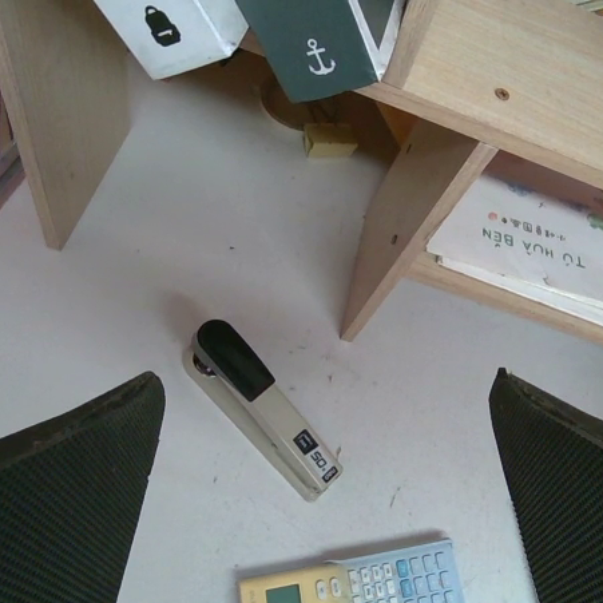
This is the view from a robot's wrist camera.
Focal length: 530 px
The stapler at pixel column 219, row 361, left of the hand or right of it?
left

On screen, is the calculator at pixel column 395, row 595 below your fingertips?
yes

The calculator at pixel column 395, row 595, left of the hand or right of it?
right

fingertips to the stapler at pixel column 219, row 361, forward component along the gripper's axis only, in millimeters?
roughly 130 millimeters

